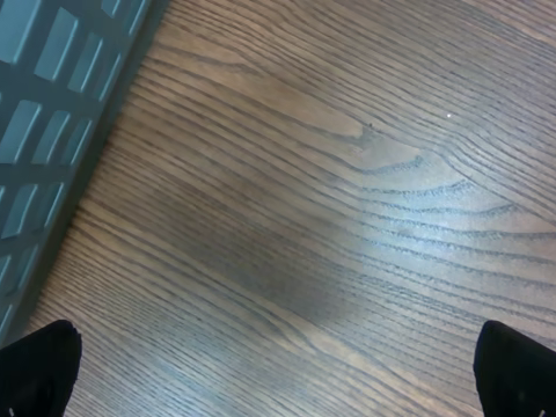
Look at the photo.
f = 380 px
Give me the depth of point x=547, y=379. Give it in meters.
0.068 m

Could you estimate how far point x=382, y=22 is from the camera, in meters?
0.225 m

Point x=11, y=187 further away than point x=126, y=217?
no

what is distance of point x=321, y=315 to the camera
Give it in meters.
0.235 m

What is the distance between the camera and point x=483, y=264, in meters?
0.227 m

